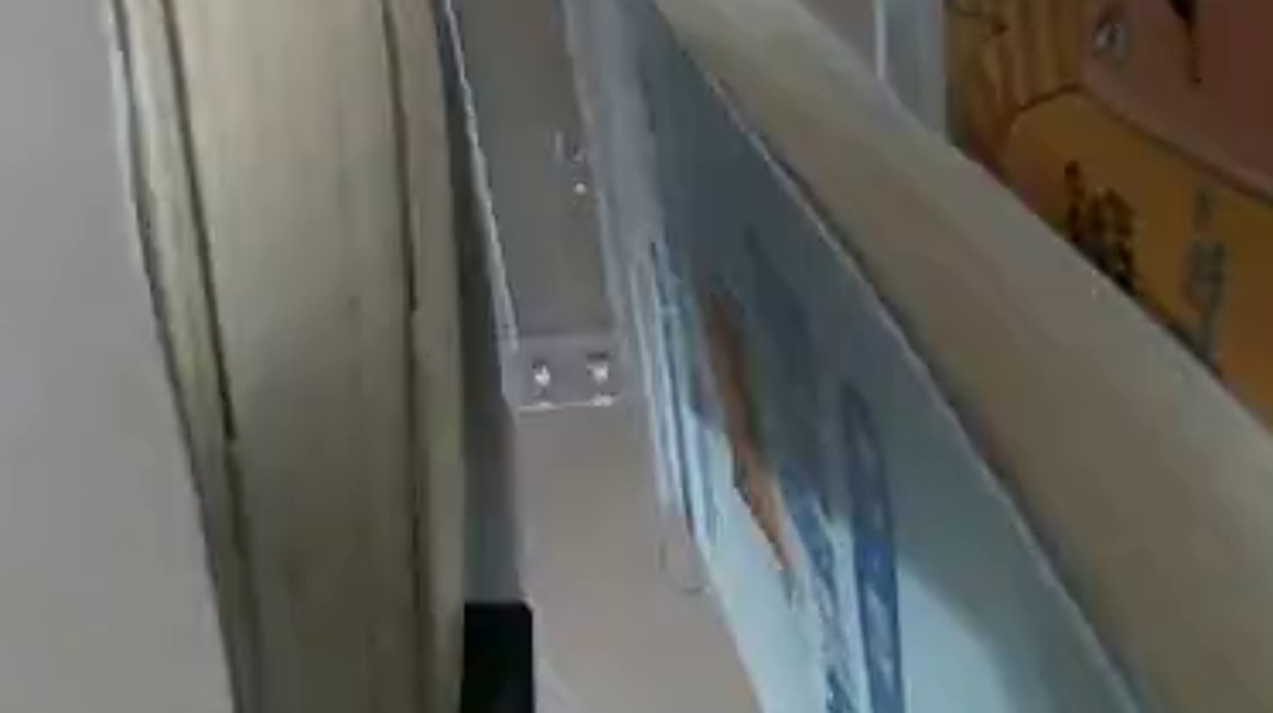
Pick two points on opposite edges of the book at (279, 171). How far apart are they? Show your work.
Real span ≈ 2.2 cm
Edge pixels: (138, 202), (445, 135)
Apparent span = √((445 − 138)² + (202 − 135)²) = 314 px
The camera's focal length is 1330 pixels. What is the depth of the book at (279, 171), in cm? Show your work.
Depth = focal length × real span ÷ apparent span = 1330 × 2.2 ÷ 314 = 9.3 cm
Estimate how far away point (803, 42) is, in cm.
21.4
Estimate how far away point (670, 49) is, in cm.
23.5
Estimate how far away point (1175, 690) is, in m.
0.10
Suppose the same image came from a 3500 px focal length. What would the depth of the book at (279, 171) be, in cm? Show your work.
Depth = focal length × real span ÷ apparent span = 3500 × 2.2 ÷ 314 = 24.5 cm
